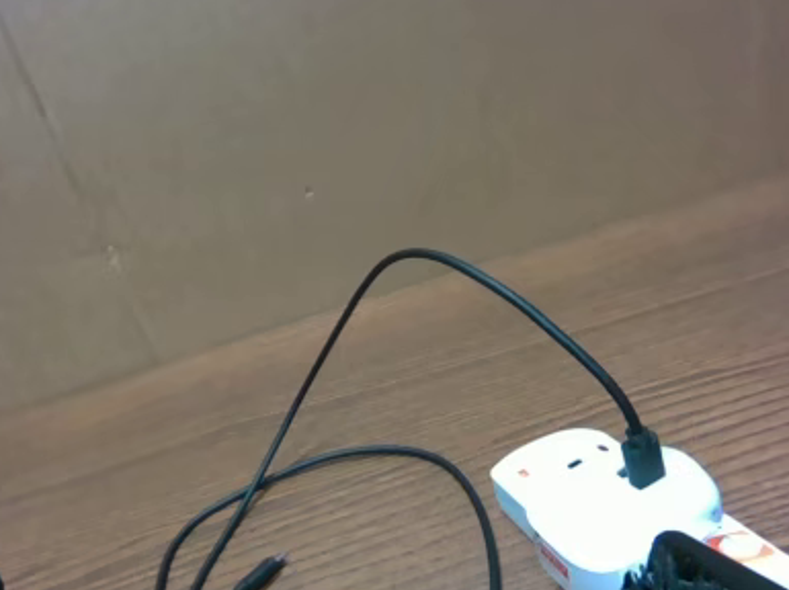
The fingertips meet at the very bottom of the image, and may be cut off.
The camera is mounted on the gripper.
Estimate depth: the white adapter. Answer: 261 millimetres
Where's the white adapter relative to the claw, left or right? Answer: right
